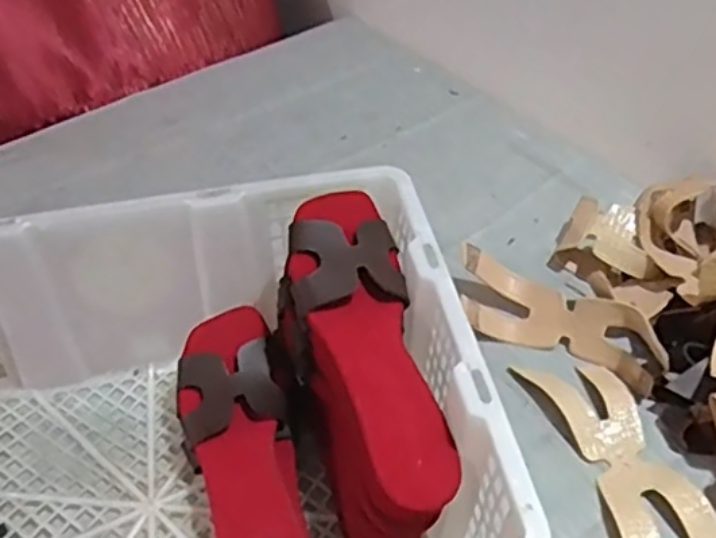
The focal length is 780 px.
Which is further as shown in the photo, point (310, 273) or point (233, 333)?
point (233, 333)

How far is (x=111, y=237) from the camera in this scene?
61.6cm

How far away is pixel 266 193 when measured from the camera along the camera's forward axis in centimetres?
62.5

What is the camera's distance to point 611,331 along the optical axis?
27.49 inches

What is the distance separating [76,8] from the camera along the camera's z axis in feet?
3.194

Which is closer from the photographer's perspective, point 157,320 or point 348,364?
point 348,364

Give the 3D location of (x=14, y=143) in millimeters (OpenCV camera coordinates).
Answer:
(-409, -149, 939)

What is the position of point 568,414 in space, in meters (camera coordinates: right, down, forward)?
(0.172, 0.119, 0.637)

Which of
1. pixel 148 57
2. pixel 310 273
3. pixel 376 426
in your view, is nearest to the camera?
pixel 376 426

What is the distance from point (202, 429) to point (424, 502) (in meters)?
0.191

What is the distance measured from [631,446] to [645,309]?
5.68 inches

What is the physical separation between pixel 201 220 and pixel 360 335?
0.171m

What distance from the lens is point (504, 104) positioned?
0.947 m

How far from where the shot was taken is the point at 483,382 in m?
0.480

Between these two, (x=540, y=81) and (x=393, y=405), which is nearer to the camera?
(x=393, y=405)

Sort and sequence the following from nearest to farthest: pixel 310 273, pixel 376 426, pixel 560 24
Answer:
1. pixel 376 426
2. pixel 310 273
3. pixel 560 24

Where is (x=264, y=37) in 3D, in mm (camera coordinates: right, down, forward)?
(-133, -331, 1118)

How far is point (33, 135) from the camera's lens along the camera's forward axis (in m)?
0.952

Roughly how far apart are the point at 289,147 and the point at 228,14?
27.2cm

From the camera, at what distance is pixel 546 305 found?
700 millimetres

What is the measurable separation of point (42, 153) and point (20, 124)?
0.290 ft

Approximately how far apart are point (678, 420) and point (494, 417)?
0.231m

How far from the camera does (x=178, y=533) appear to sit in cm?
58.6
